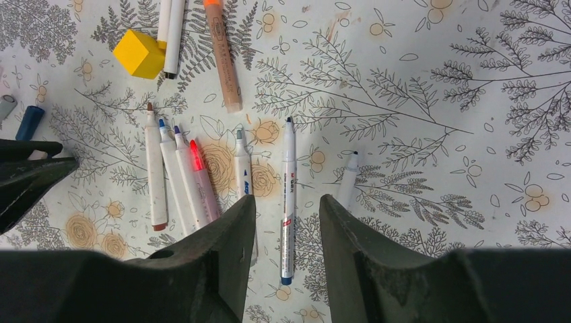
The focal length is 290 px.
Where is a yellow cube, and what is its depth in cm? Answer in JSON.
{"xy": [139, 55], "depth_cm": 22.0}
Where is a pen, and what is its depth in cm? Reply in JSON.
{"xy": [288, 219], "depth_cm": 22.5}
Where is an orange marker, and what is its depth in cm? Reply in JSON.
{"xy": [227, 74], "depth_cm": 22.0}
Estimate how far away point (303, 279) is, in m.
0.24
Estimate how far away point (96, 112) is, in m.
0.27
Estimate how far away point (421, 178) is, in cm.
20.4
